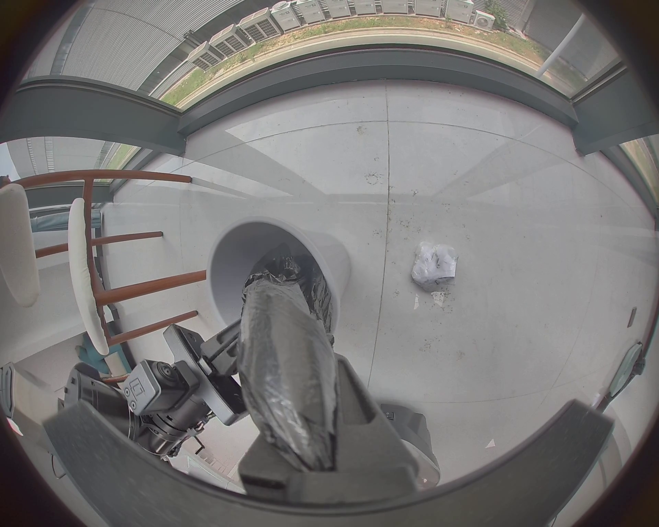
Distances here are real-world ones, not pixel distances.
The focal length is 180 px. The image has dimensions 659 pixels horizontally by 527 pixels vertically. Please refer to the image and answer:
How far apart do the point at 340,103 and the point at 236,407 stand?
2.009 ft

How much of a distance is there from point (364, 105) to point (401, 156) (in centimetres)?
17.1

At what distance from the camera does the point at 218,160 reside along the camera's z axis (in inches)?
19.79

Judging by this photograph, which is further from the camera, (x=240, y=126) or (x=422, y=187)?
(x=240, y=126)

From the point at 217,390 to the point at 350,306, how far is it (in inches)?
14.65

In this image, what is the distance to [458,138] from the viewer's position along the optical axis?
31.1 centimetres

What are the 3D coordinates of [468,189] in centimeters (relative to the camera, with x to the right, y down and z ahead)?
(32.4, -17.3, 33.0)

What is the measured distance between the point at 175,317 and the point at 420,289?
0.860m

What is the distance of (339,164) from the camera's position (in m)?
0.404

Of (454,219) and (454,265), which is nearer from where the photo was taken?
(454,265)

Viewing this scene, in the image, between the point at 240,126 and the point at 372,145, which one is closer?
the point at 372,145

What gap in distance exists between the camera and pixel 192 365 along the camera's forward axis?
4.79 inches

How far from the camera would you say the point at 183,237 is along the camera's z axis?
2.018ft

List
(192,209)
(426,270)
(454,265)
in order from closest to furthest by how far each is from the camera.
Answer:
1. (454,265)
2. (426,270)
3. (192,209)

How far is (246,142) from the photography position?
1.520ft

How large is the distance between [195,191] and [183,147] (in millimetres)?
234

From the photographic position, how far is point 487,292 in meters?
0.353

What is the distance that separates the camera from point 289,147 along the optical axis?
42.9cm

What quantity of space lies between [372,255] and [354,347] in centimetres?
26.8

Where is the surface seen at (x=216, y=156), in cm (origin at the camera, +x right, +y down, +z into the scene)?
(-39.3, -37.6, 50.2)

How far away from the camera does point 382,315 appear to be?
0.440 metres

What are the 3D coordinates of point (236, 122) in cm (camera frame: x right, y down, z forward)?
(-30.8, -47.3, 45.9)

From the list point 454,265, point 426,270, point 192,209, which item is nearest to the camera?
point 454,265
